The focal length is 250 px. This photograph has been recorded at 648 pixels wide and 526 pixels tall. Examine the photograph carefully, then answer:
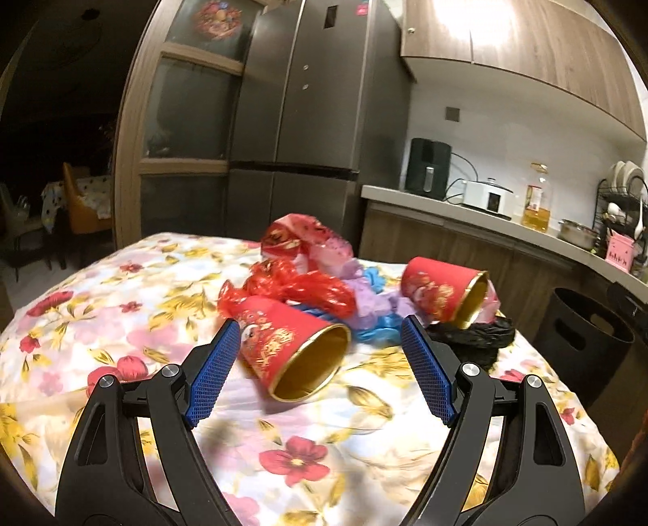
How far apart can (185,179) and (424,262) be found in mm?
1195

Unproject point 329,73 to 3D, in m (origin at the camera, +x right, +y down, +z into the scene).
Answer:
(0.034, -0.721, 0.770)

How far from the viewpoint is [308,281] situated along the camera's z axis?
0.834ft

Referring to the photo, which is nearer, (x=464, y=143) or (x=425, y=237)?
(x=425, y=237)

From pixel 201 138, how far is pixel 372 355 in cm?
131.0

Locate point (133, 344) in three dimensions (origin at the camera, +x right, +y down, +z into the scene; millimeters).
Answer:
(-170, 79, 165)

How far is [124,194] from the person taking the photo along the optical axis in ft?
2.583

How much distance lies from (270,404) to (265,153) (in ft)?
3.491

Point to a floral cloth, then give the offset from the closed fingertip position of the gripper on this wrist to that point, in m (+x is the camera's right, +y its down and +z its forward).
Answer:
(122, 308), offset (-0.224, 0.022, 0.076)

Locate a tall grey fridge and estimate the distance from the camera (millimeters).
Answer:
(308, 105), 854 millimeters

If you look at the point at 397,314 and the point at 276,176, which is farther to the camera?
the point at 276,176

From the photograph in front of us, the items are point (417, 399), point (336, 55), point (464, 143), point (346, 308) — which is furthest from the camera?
point (464, 143)

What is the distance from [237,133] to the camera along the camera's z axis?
1105 mm

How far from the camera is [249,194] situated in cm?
112.4

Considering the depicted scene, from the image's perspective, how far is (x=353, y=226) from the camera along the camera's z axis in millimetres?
976

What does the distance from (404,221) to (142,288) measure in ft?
2.838

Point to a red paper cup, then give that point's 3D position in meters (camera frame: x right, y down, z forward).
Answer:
(292, 348), at (-0.019, 0.058, 0.151)

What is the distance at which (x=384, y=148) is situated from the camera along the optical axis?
105.0 centimetres

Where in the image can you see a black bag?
(474, 336)

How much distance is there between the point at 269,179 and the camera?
3.402ft

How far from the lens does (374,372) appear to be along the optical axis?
0.668 ft
